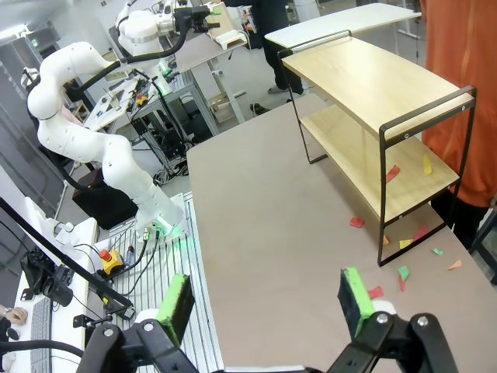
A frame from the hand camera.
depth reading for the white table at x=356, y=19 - 67.7 inches
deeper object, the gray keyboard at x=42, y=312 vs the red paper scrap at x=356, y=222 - the gray keyboard
